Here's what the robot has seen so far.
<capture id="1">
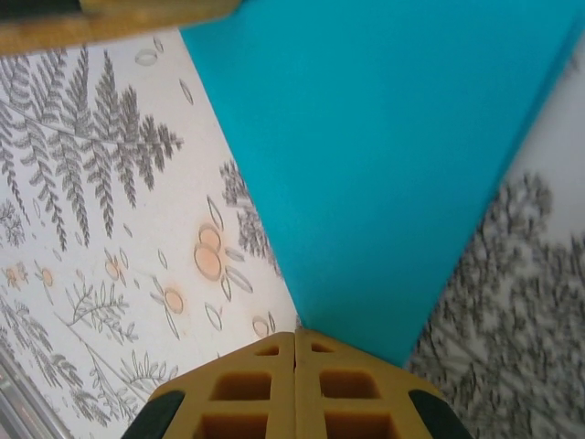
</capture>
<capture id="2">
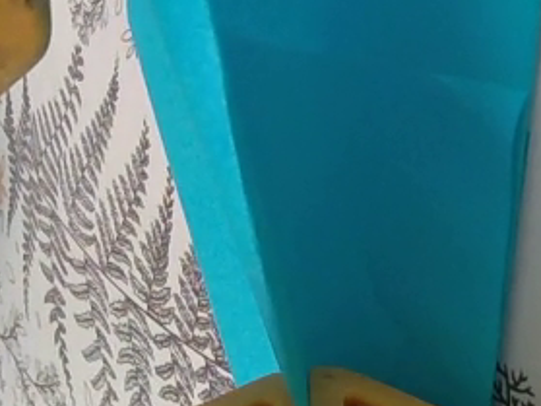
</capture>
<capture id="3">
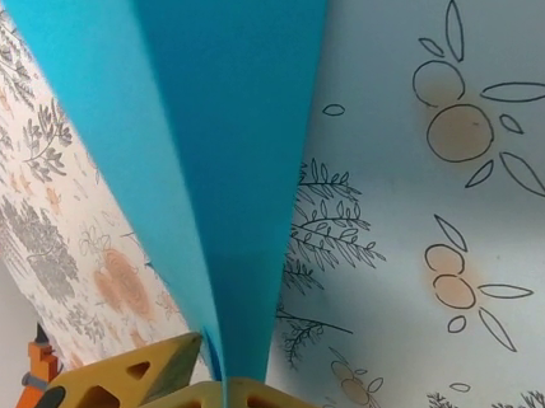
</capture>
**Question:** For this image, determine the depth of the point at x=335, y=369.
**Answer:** 161 mm

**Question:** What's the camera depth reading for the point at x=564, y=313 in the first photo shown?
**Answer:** 62 mm

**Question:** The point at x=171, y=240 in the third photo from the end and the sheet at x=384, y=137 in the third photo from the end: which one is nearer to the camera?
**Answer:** the sheet at x=384, y=137 in the third photo from the end

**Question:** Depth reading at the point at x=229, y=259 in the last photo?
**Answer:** 110 mm

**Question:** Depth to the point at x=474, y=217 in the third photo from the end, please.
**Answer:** 65 mm

